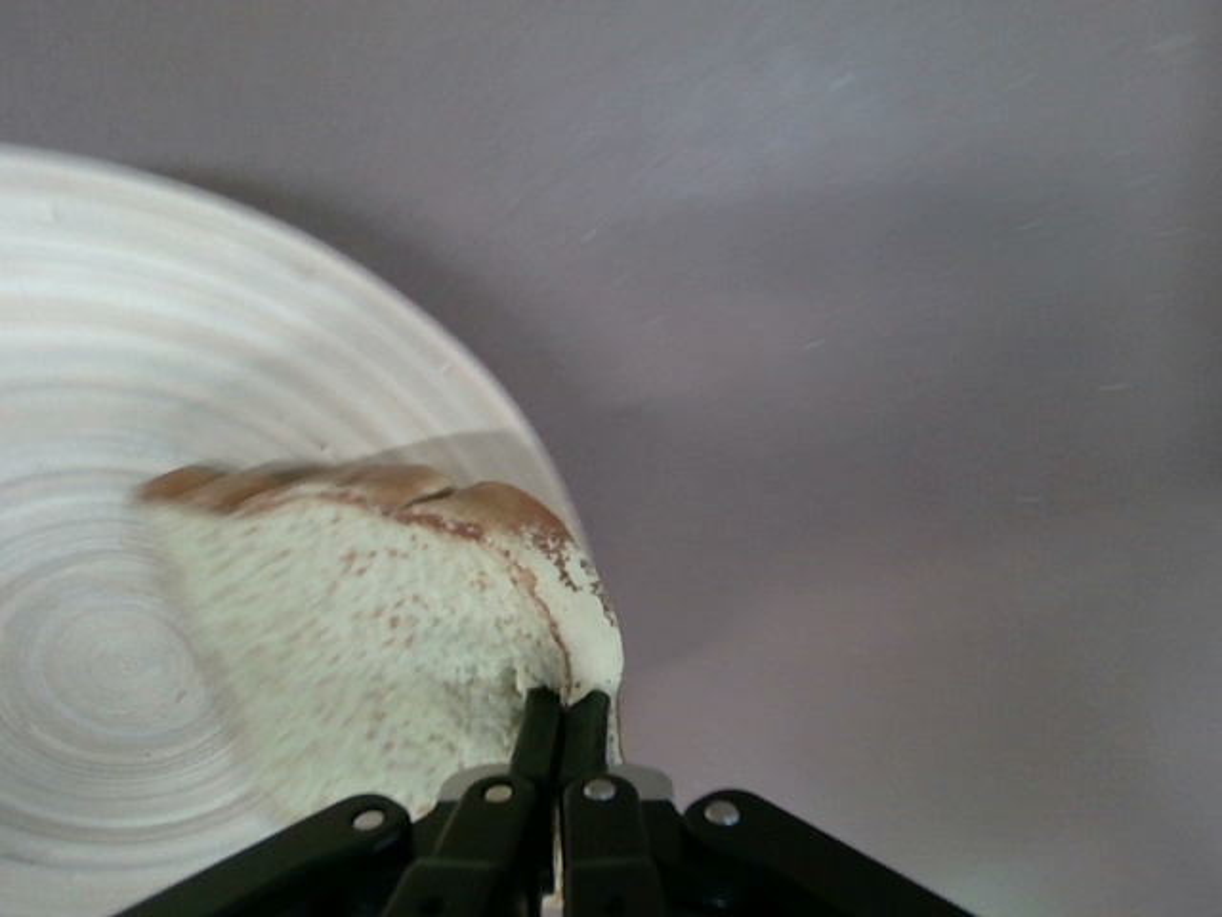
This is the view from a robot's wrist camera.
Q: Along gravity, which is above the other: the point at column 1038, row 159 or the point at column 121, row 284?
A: It's the point at column 121, row 284.
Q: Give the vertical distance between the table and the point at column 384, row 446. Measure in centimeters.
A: Its height is 3.1 centimeters.
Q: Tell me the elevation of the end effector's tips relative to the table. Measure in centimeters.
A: The drop is 10.1 centimeters.
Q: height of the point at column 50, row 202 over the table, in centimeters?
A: It's 3.8 centimeters up.
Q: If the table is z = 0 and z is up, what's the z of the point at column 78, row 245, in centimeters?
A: Its height is 3.5 centimeters.
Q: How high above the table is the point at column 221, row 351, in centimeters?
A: It's 3.0 centimeters up.
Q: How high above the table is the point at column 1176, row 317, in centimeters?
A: Its height is 0.0 centimeters.
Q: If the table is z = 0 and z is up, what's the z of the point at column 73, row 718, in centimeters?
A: It's 2.8 centimeters up.
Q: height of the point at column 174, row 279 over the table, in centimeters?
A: Its height is 3.5 centimeters.
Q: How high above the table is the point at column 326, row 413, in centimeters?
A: Its height is 3.1 centimeters.
